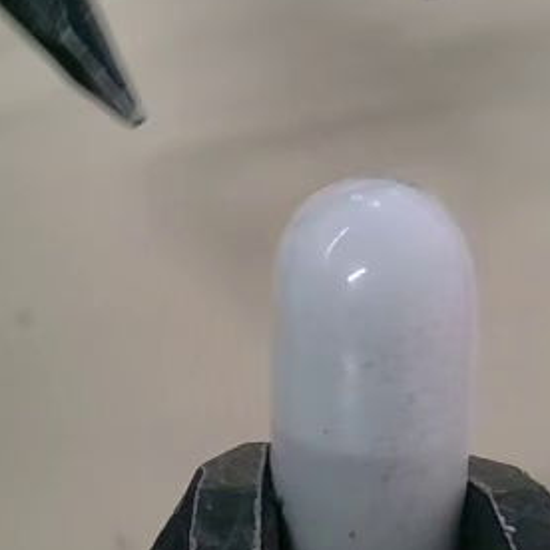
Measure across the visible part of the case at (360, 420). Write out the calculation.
Real size: about 2.0 cm
Edge pixels: (272, 416), (471, 426)
Size in the image = sqrt((471 - 272)^2 + (426 - 416)^2) = 199 px
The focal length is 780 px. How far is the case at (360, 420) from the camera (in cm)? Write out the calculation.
Distance = focal length * real size / size in the image = 780 * 2.0 / 199 = 7.8 cm
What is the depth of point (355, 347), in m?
0.073
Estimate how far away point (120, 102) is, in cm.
15.5
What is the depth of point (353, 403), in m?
0.073
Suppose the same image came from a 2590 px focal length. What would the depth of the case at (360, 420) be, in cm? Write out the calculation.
Distance = focal length * real size / size in the image = 2590 * 2.0 / 199 = 26.0 cm
